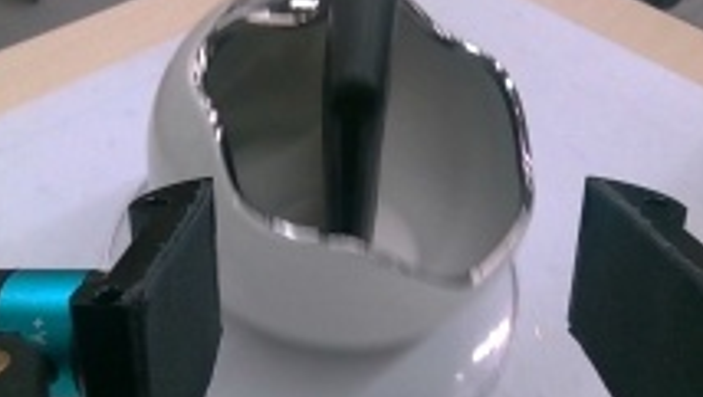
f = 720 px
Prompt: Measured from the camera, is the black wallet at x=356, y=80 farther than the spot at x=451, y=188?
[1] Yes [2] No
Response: [2]

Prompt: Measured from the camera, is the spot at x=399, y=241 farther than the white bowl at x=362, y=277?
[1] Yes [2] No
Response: [1]

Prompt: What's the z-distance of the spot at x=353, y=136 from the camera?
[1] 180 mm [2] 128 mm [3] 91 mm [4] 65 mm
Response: [1]

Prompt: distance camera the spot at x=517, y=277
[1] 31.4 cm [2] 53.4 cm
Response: [1]

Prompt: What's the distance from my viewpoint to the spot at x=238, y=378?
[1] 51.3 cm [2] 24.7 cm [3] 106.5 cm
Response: [2]

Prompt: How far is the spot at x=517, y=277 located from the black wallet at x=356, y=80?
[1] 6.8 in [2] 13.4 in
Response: [1]

